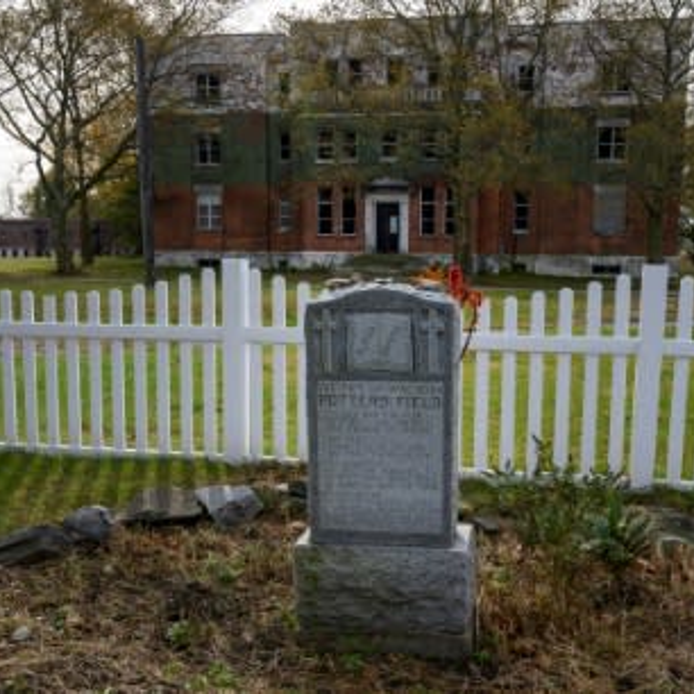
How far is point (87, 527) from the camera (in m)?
4.117
